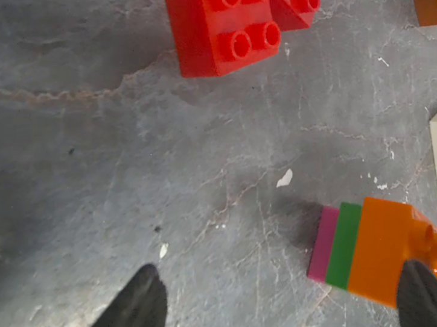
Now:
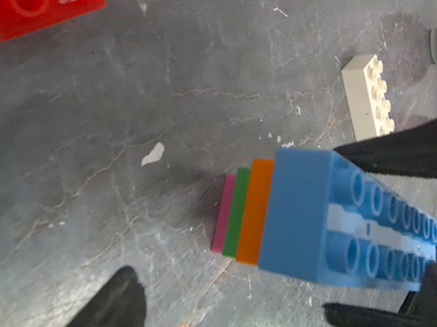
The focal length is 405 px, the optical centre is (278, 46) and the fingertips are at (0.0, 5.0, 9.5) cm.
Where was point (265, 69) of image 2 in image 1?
[369, 113]
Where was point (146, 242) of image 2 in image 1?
[275, 255]
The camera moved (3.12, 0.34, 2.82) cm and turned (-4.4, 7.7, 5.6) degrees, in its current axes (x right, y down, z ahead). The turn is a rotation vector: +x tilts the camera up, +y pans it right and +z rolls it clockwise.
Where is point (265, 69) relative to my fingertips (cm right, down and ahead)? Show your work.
In image 1: (369, 113)
Lens distortion: small
With the camera's turn undone = (369, 113) rotated by (4.4, -7.7, -5.6) degrees = (317, 74)
Disparity in x = 317 - 265 = 52 px
Pixels from centre = 317 - 278 = 39 px
Depth = (focal length × move right - pixels from centre × move ahead) / disparity = (405 × 3.12 - 39 × 2.82) / 52 = (1263.6 - 109.98) / 52 = 1153.62 / 52 = 22.2 cm
Right of the camera = (x - centre x) × depth / focal length = (265 - 278) × 22.2 / 405 = -0.7 cm
Down from the camera = (y - centre y) × depth / focal length = (69 - 46) × 22.2 / 405 = 1.3 cm
Offset = (right, down, depth) - fingertips = (-0.7, 1.3, 22.2) - (0.0, 5.0, 9.5) = (-0.7, -3.7, 12.7) cm
Is that point where the fingertips would close? no
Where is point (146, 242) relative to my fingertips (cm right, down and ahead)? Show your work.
In image 1: (275, 255)
Lens distortion: small
With the camera's turn undone = (275, 255) rotated by (4.4, -7.7, -5.6) degrees = (240, 220)
Disparity in x = 240 - 146 = 94 px
Pixels from centre = 240 - 278 = -38 px
Depth = (focal length × move right - pixels from centre × move ahead) / disparity = (405 × 3.12 - (-38) × 2.82) / 94 = (1263.6 - (-107.16)) / 94 = 1370.76 / 94 = 14.6 cm
Right of the camera ≈ -4.8 cm
Down from the camera ≈ 6.6 cm
Offset = (right, down, depth) - fingertips = (-4.8, 6.6, 14.6) - (0.0, 5.0, 9.5) = (-4.8, 1.6, 5.1) cm
Is that point where the fingertips would close? no
